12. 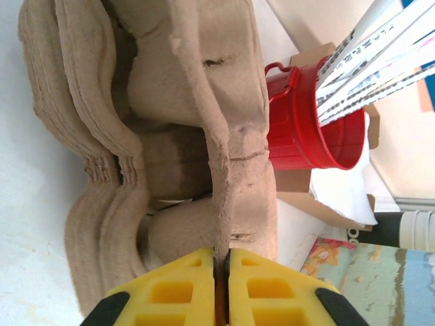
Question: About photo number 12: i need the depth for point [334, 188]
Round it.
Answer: 35 centimeters.

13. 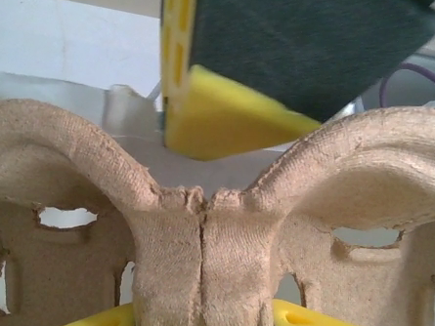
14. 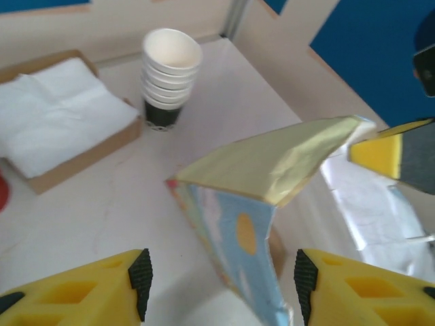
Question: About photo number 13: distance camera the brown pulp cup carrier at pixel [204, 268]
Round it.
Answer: 7 centimeters.

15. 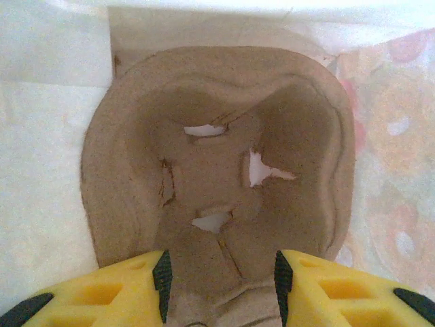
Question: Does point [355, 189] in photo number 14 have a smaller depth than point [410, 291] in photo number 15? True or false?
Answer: False.

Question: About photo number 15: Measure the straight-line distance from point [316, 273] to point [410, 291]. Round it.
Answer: 2 centimeters.

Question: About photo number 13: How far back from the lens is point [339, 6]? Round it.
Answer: 8 centimeters.

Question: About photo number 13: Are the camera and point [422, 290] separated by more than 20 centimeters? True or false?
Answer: False.

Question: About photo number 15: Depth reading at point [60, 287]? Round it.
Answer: 7 centimeters.

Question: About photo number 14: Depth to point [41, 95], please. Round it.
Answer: 46 centimeters.

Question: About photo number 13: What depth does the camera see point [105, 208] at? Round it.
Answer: 10 centimeters.

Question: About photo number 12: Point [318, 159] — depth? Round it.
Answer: 21 centimeters.

